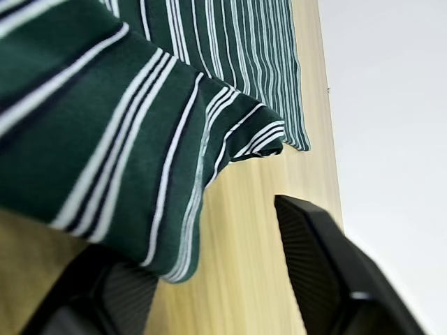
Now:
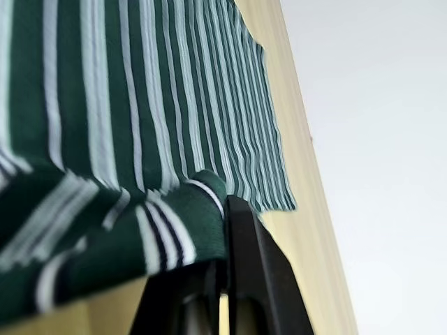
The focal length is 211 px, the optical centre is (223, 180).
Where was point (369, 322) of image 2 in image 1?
hidden
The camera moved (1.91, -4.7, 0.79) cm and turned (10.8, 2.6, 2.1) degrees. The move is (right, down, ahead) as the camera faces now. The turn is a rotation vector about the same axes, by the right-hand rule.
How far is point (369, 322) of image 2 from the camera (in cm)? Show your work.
Same point in image 1: hidden, so can't triangulate
Estimated depth ≈ 64.0 cm
